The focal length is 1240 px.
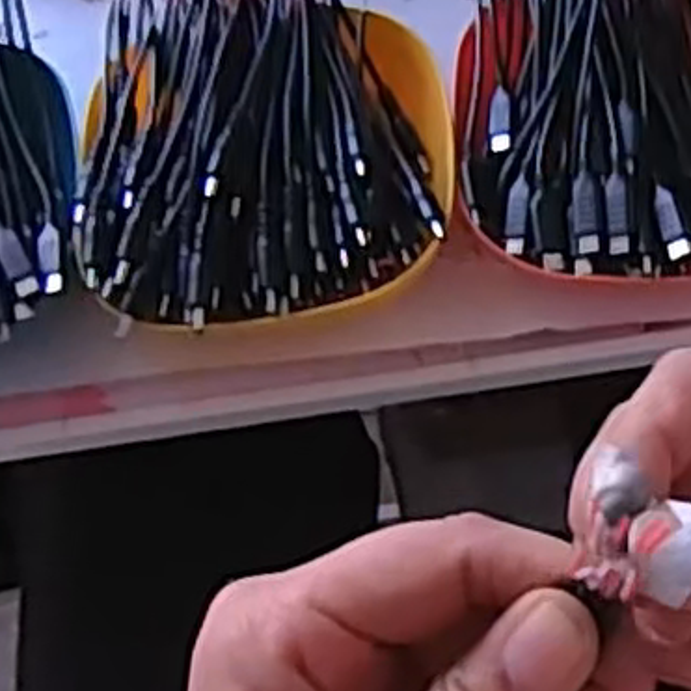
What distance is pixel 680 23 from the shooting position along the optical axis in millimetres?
461

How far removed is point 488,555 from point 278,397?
22.6cm

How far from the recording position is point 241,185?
439 millimetres

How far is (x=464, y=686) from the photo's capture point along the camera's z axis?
22.4cm

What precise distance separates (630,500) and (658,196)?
0.736 feet

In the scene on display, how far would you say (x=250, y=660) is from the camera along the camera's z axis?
0.748ft

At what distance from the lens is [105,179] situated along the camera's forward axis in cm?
45.6

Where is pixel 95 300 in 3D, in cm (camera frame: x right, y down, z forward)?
(-8.4, -1.6, 44.0)

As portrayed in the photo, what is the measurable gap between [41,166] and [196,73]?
2.58 inches

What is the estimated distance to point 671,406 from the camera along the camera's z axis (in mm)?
232

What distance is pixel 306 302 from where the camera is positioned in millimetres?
436

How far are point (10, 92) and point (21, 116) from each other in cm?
1.4

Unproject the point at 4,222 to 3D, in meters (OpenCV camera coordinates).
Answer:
(-0.118, -0.044, 0.453)

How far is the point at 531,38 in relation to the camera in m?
0.463

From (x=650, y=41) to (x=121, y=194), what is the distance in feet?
0.656

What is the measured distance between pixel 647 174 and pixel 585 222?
0.095 ft

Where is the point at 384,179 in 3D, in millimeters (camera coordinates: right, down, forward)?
(14, -59, 442)

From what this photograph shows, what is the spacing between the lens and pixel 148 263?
43.4 centimetres
